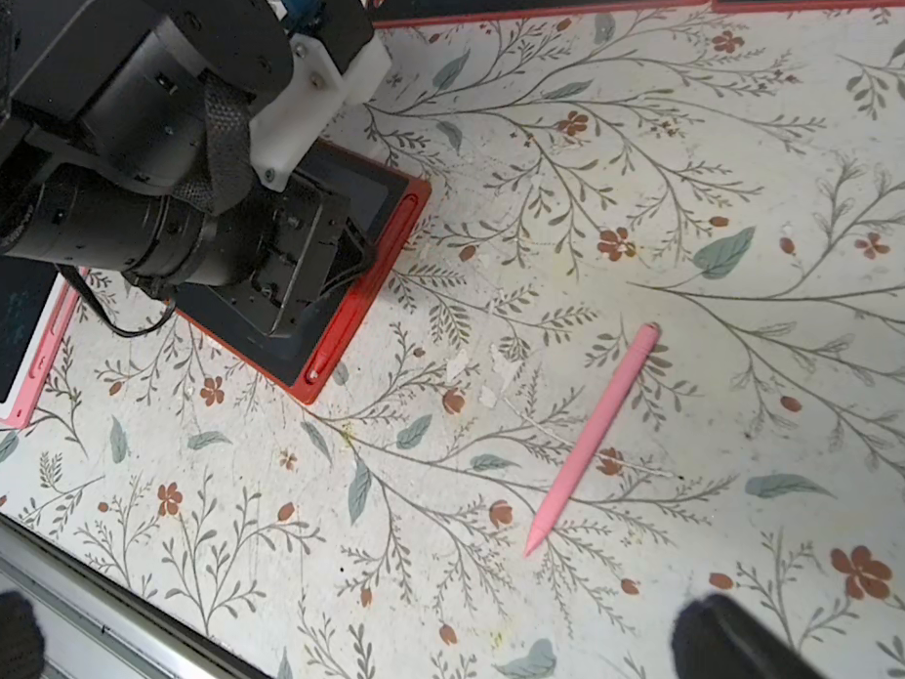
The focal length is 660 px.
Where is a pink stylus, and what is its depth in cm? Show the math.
Pixel: (621, 384)
Endpoints: (526, 554), (654, 324)
Apparent size = sqrt((654 - 526)**2 + (554 - 324)**2) = 263 px
True size ~ 12.1 cm
Distance from the camera = focal length * true size / apparent size = 660 * 12.1 / 263 = 30.4 cm
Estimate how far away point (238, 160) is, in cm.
21.2
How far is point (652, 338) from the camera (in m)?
0.32
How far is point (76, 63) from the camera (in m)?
0.18
